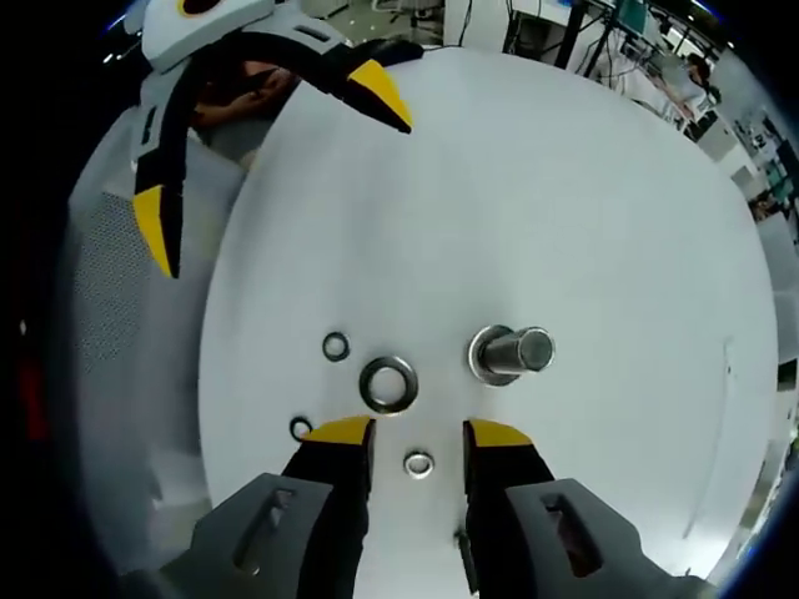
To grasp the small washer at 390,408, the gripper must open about 0.036 metres.
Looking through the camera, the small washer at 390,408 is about 0.153 metres away.
